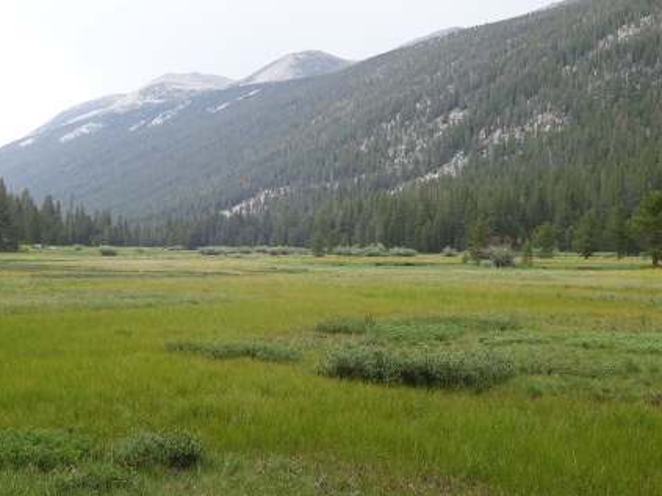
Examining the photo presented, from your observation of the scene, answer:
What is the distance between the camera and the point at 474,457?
8986 mm

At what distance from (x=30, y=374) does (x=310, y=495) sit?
8.72m

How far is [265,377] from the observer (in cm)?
1355

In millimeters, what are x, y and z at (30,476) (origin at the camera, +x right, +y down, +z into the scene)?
(-4051, 3093, 6953)

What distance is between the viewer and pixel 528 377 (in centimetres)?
1518

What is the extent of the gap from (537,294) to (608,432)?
2987cm

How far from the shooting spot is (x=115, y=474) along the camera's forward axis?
7195 millimetres

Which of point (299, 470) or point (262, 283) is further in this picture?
point (262, 283)

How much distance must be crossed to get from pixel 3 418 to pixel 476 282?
147 feet

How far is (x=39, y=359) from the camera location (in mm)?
14237

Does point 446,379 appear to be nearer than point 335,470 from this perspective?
No

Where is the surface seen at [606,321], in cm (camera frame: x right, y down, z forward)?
(1178, 339, 2683)

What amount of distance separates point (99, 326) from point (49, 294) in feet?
44.6

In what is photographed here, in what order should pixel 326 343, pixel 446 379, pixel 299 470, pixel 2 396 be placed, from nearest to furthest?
pixel 299 470 → pixel 2 396 → pixel 446 379 → pixel 326 343

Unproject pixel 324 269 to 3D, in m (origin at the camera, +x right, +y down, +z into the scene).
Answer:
(-1.16, 3.07, 73.14)

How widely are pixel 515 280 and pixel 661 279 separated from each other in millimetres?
13484

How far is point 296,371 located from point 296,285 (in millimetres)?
29849

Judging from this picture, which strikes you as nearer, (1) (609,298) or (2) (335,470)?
(2) (335,470)

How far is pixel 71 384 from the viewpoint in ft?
39.1

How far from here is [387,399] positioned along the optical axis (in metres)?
12.2

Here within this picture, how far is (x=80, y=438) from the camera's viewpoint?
27.8 feet

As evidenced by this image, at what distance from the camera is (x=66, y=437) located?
28.0 feet

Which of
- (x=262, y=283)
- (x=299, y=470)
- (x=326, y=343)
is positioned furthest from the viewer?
(x=262, y=283)
